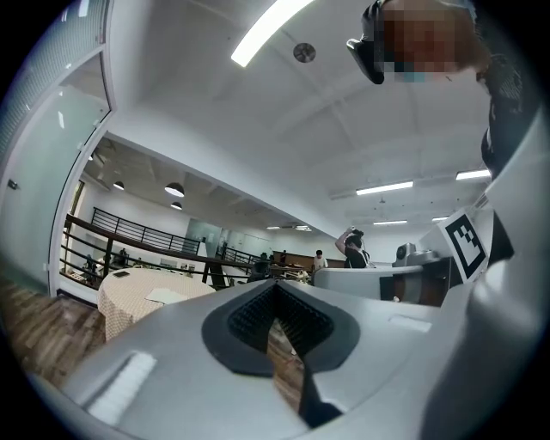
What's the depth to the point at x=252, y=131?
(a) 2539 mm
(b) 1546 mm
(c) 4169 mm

a

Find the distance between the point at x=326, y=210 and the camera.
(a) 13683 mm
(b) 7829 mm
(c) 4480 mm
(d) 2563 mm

c

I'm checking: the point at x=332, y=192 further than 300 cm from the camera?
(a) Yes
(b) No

a

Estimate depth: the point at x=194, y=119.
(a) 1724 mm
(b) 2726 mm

a

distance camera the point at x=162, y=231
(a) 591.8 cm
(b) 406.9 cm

a

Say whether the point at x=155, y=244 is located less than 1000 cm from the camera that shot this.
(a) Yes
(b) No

a

